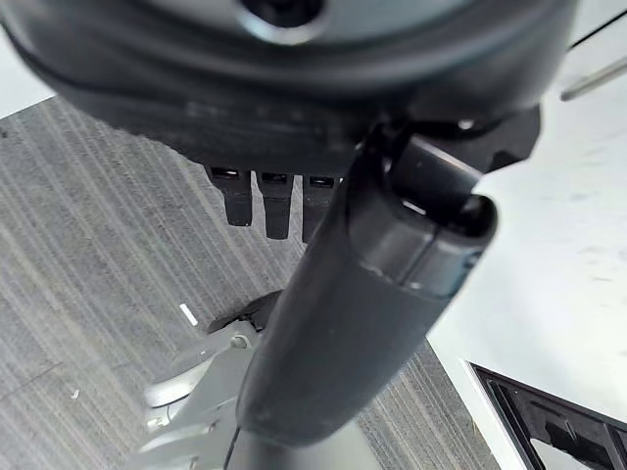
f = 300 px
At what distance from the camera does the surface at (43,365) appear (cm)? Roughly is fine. Its depth is about 54 cm.
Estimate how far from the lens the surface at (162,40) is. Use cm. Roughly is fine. Somewhere near 4 cm.
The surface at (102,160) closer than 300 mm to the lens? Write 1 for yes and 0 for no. 0
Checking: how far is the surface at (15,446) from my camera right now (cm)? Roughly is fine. Around 53 cm.
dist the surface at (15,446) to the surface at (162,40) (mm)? About 844 mm, straight-line.
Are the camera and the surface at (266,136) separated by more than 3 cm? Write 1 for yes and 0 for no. 1
